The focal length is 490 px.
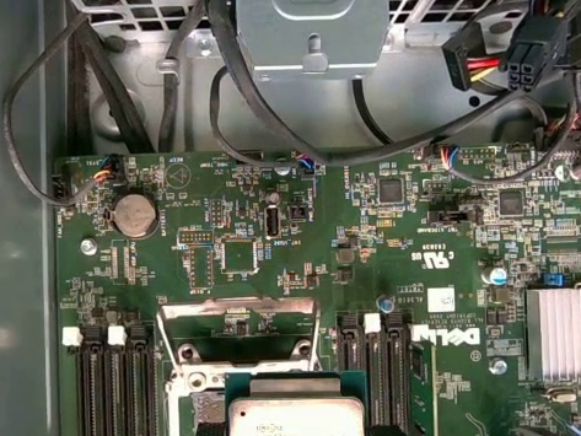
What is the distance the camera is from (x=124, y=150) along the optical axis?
0.25 metres

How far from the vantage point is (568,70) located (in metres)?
0.22

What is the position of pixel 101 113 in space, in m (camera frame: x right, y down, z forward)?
(-0.098, -0.054, 0.247)

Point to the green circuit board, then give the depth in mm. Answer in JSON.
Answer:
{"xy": [238, 218], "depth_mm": 233}

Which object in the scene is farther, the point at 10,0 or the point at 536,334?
the point at 536,334

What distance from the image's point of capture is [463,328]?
236 millimetres

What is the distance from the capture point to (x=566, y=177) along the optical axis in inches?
9.56

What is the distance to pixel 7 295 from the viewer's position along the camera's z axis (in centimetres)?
18.8

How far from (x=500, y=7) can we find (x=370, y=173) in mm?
94

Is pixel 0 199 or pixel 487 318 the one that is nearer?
pixel 0 199

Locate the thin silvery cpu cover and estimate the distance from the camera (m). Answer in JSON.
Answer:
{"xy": [238, 305], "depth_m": 0.230}

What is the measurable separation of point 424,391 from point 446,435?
41mm

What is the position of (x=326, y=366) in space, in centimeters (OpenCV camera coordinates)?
(1.7, 7.1, 23.0)

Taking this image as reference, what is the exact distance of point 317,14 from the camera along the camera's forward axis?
0.16 m

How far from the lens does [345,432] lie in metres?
0.14

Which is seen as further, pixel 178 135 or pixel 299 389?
pixel 178 135

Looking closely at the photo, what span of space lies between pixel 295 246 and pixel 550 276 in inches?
4.76

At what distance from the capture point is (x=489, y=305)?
0.24 metres

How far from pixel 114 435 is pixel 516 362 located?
0.20 metres
